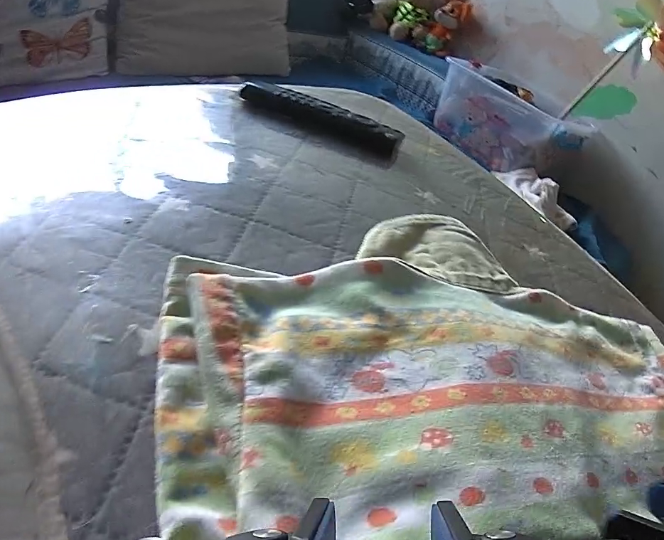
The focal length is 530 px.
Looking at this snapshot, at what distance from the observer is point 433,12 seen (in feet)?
5.835

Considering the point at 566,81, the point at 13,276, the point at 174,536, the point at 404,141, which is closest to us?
the point at 174,536

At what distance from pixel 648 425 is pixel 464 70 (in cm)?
139.9

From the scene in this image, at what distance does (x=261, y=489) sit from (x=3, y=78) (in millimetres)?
1533

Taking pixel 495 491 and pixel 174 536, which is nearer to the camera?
pixel 174 536

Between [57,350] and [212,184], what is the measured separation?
0.174m

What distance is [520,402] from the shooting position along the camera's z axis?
0.217 meters

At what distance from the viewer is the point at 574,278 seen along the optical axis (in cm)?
39.8

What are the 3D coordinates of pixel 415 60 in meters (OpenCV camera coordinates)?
(0.263, -0.728, 1.696)

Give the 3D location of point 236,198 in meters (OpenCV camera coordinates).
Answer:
(-0.062, -0.048, 0.342)

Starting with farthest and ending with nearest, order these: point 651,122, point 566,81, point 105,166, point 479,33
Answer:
point 479,33
point 566,81
point 651,122
point 105,166

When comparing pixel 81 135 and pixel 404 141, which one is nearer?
pixel 81 135

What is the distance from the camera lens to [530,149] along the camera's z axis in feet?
4.430

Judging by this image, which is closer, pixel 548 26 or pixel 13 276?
pixel 13 276

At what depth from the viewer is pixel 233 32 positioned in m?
1.603

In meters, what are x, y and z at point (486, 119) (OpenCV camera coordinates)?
(0.426, -0.444, 1.433)

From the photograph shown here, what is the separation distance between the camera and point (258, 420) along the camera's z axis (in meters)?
0.177

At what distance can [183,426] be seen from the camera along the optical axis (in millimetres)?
184

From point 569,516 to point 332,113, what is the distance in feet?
1.323

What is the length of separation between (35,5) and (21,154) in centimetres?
129.6

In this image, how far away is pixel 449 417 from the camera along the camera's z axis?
0.199m

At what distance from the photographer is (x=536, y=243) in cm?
42.8

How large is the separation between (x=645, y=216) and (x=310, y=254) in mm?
1385
